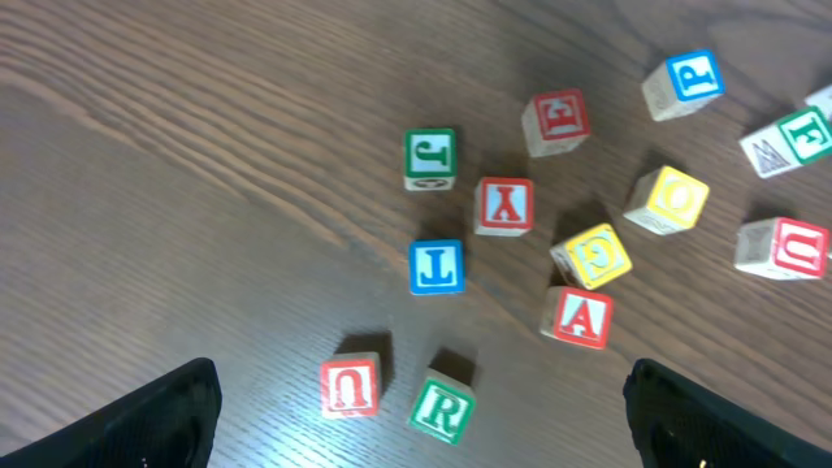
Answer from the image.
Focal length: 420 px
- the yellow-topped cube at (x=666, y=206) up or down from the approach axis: down
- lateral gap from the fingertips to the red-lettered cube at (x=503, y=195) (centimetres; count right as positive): 5.0
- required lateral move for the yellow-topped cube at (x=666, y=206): right
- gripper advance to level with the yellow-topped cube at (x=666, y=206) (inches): 6.2
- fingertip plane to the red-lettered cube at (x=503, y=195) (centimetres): 16.0
